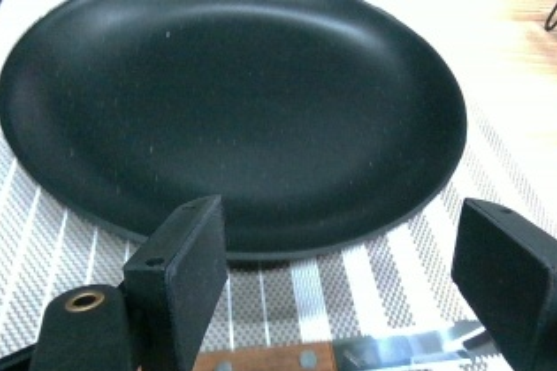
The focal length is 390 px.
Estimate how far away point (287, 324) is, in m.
0.142
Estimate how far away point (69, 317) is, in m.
0.063
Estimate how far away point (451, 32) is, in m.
0.292
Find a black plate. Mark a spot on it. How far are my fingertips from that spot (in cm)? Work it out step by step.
Where the fingertips would meet: pixel (338, 237), depth ≈ 11.4 cm
Black plate: pixel (278, 103), depth ≈ 20.9 cm
Ahead = object depth − fingertip depth = 20.9 − 11.4 = 9.5 cm
Right of the fingertips ≈ -2.5 cm
Down from the fingertips ≈ -6.7 cm
Total distance = √(ahead² + right² + down²) = √(9.5² + (-2.5)² + (-6.7)²) = 11.9 cm
